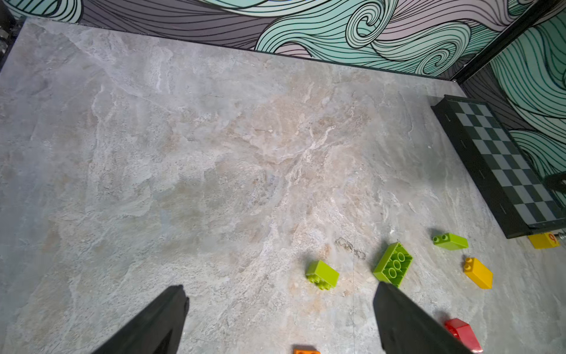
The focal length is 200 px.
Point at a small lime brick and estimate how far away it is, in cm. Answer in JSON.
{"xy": [321, 274], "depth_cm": 26.0}
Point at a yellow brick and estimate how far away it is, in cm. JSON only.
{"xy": [476, 270], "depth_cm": 35.3}
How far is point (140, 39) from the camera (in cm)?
38.0
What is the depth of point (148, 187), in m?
0.275
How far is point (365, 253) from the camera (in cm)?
32.5
